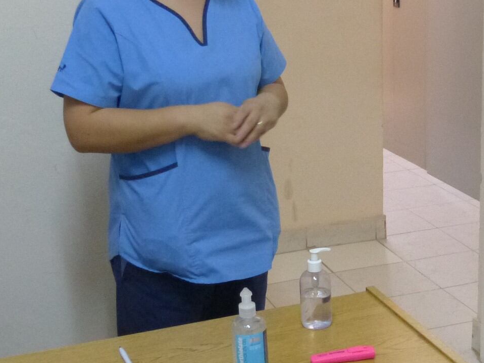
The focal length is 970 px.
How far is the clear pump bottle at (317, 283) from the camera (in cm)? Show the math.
Edge pixels: (314, 248), (316, 329)
Physical span ≈ 15.8 cm
Span in the image = √((316 - 314)² + (329 - 248)²) = 81 px
Depth = focal length × physical span / span in the image = 970 × 15.8 / 81 = 189.2 cm
